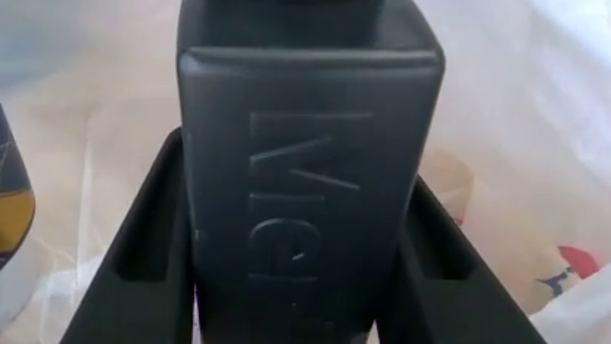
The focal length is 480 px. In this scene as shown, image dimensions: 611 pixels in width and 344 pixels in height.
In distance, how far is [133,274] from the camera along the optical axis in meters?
0.081

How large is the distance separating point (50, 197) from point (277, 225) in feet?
0.389

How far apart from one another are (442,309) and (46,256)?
0.122 metres

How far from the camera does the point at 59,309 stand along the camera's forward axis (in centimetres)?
13.8

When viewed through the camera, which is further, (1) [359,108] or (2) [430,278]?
(2) [430,278]

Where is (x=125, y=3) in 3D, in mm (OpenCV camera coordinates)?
(-66, -62, 169)

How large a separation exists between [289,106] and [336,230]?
0.023 m

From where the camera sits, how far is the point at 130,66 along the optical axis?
18.2 centimetres

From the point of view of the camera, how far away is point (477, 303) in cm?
7.8

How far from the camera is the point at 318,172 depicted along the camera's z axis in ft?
0.224

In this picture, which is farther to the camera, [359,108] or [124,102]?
[124,102]

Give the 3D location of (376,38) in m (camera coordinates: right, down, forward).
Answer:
(0.009, -0.017, 0.061)

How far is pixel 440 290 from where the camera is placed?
80mm

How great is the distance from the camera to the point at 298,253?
0.078 meters

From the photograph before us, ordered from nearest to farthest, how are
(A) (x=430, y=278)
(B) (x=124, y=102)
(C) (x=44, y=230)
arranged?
(A) (x=430, y=278), (C) (x=44, y=230), (B) (x=124, y=102)

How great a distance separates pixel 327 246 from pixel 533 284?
0.102 metres

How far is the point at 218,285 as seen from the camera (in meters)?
0.083

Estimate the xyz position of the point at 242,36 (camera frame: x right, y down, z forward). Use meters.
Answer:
(-0.008, -0.017, 0.060)

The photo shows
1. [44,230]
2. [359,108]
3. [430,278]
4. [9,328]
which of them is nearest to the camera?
[359,108]

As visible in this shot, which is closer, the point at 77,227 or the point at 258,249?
the point at 258,249

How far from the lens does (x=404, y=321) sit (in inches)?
3.24

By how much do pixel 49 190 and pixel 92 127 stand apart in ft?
0.102
